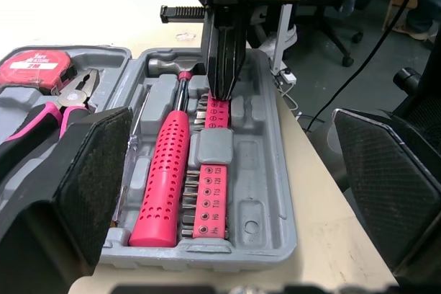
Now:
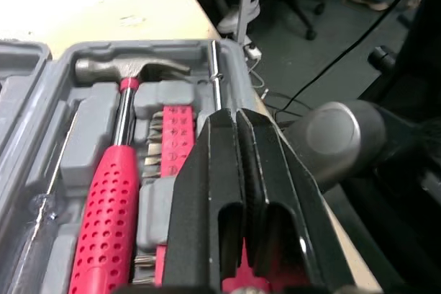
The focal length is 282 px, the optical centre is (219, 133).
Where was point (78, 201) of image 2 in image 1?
[149, 144]
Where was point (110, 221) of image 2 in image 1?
[172, 149]
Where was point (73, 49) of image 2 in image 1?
[147, 52]
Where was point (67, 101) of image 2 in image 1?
[143, 84]
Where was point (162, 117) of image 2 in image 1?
[207, 96]
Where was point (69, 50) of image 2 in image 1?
[144, 52]
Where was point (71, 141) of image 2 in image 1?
[146, 107]
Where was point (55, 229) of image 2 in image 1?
[135, 158]
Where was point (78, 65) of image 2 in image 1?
[150, 63]
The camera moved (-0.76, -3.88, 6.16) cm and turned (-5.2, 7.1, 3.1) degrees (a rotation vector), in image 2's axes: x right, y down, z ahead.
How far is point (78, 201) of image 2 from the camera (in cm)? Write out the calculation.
In image 1: (149, 144)
Lens distortion: small
Corrected for the turn = (149, 144) rotated by (5.2, -7.1, -3.1) degrees = (111, 123)
Parallax in y = 123 - 201 = -78 px
Pixels from centre = 123 - 133 = -10 px
Depth = (focal length × move down - pixels from centre × move ahead) / parallax = (282 × (-3.88) - (-10) × 6.16) / (-78) = (-1094.16 - (-61.6)) / (-78) = -1032.56 / (-78) = 13.2 cm
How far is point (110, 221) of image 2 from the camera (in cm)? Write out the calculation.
In image 1: (172, 149)
Lens distortion: small
Corrected for the turn = (172, 149) rotated by (5.2, -7.1, -3.1) degrees = (135, 127)
Parallax in y = 127 - 221 = -94 px
Pixels from centre = 127 - 133 = -6 px
Depth = (focal length × move down - pixels from centre × move ahead) / parallax = (282 × (-3.88) - (-6) × 6.16) / (-94) = (-1094.16 - (-36.96)) / (-94) = -1057.2 / (-94) = 11.2 cm
